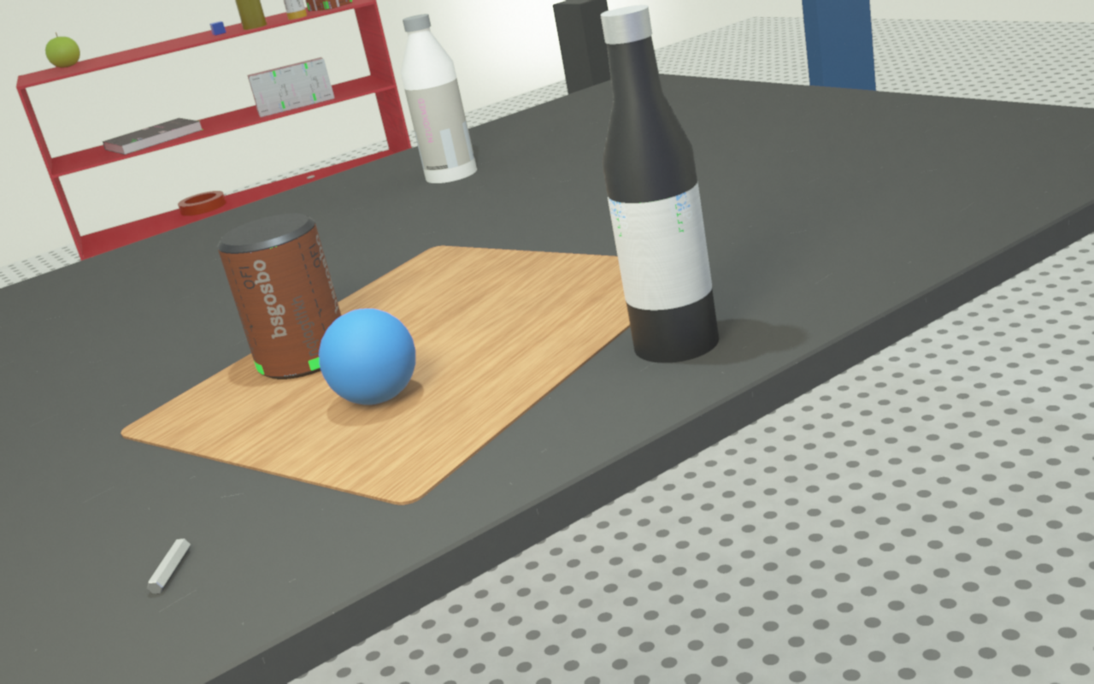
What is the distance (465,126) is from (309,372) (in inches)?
20.70

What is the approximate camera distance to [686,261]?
29.55 inches

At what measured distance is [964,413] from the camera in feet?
7.680

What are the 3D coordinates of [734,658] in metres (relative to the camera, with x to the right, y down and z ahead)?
(0.296, 0.500, 1.805)

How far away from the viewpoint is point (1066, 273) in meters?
2.850

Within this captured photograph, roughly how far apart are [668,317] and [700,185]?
39.0 cm

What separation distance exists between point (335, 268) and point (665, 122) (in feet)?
1.561

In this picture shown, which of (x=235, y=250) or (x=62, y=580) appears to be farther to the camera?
(x=235, y=250)

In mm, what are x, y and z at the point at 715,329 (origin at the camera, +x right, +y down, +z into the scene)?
(116, -9, 787)

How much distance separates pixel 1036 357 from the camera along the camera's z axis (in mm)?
2493

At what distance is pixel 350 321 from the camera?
2.536 feet

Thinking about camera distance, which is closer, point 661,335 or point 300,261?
point 661,335

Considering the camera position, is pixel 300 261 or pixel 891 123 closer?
pixel 300 261

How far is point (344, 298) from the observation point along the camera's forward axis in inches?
40.10

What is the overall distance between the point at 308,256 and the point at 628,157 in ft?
0.861

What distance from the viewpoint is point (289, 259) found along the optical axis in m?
0.833

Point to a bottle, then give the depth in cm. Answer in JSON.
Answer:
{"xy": [655, 202], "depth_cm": 73.1}

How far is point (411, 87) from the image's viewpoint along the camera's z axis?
4.186 ft
